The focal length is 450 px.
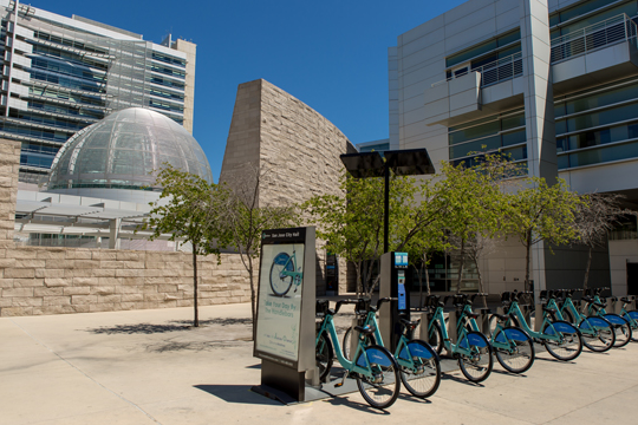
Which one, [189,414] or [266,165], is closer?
[189,414]

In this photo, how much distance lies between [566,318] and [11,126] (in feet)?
295

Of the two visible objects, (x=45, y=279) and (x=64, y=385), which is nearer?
(x=64, y=385)

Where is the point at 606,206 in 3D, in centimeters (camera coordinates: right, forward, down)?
(1188, 1821, -27)

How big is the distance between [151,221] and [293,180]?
14.1 metres

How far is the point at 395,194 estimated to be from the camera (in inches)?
436

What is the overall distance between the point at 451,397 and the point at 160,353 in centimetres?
558

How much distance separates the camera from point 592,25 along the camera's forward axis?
19956mm

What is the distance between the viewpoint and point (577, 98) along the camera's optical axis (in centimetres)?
2110

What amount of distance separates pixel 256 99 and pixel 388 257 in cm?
1810

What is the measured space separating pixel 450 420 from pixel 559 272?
18.4m

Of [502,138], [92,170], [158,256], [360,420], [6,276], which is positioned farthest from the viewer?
[92,170]

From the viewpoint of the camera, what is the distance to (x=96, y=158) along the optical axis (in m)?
41.8

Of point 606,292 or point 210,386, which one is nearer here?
point 210,386

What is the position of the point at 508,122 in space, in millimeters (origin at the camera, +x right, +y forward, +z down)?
(9890, 23173, -4711)

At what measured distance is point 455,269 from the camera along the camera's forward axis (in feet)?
85.4

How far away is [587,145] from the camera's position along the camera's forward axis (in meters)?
20.3

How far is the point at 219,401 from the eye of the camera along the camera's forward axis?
17.8ft

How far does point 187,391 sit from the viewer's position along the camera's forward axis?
5.91 meters

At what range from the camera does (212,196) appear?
38.3 feet

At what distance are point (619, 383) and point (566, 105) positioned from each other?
18.5 m

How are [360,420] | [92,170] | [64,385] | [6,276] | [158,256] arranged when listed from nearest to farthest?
[360,420] < [64,385] < [6,276] < [158,256] < [92,170]

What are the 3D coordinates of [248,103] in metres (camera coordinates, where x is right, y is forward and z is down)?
(-3.68, 23.80, -5.74)
